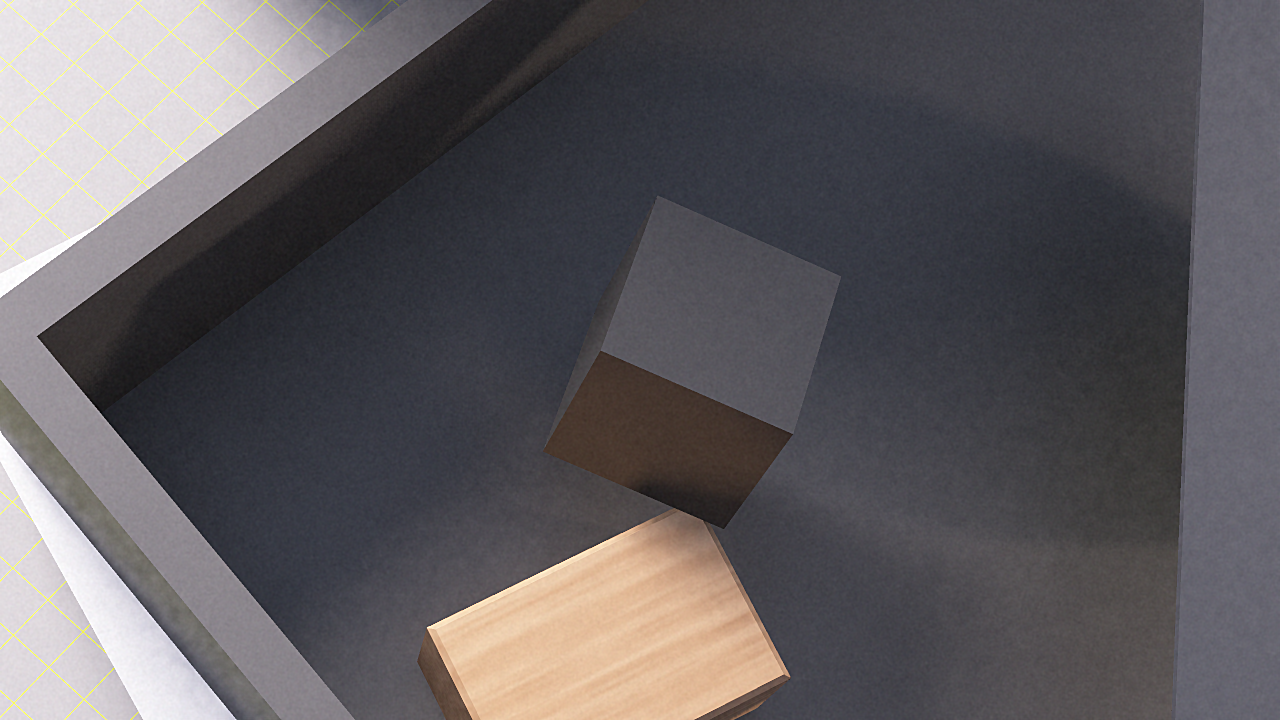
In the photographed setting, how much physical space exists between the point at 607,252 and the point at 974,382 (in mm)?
84

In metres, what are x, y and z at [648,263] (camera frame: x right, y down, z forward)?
(0.002, -0.018, 0.481)

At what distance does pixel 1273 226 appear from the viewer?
1.549ft

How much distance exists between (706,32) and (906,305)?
0.07 metres

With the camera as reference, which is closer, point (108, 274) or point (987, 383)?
point (108, 274)

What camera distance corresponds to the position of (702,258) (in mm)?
485

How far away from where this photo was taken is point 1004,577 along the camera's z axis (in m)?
0.55

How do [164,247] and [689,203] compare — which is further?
[689,203]

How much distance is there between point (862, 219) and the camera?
568 millimetres

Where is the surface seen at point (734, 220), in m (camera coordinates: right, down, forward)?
(0.020, -0.030, 0.564)

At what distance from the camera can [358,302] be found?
0.55 meters

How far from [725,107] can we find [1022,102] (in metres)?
0.07

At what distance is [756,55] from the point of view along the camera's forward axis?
0.57 meters

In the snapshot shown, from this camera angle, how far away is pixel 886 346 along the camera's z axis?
0.56 metres

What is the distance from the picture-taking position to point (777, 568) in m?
0.54

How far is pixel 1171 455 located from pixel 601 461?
0.456ft

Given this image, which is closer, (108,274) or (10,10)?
(108,274)
